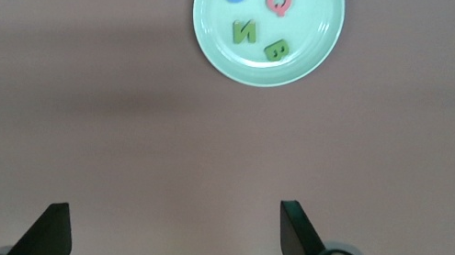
Question: Give me the fingertip distance to the green plate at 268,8. Answer in mm.
Answer: around 372 mm

Question: Looking at this frame, should the TCP go left to align with the green letter at 275,51?
Answer: no

Question: The green letter at 275,51: how far in front of the fingers, along the direction the hand points (mm)?
Answer: around 344 mm

